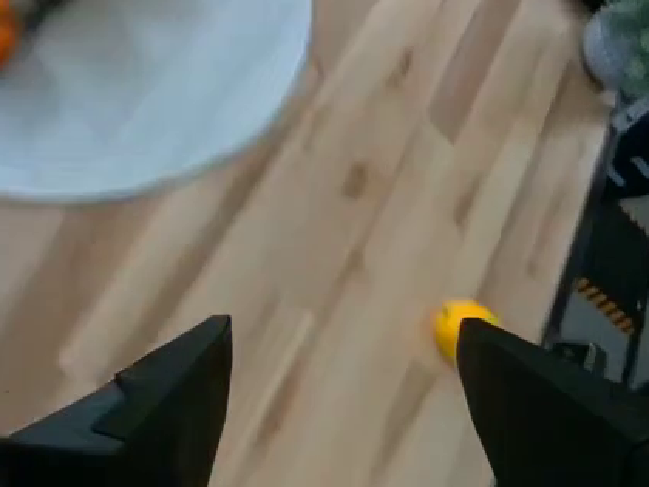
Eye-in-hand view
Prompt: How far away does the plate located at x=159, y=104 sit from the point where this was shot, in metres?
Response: 0.322 m

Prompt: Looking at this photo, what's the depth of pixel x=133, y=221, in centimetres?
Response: 30.5 cm

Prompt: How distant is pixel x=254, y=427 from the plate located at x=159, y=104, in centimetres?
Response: 22.0 cm

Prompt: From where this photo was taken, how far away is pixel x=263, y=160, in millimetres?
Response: 357 mm

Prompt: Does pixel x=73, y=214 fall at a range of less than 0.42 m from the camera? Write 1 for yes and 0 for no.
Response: 1

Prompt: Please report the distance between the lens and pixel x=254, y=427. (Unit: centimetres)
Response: 32.7 cm

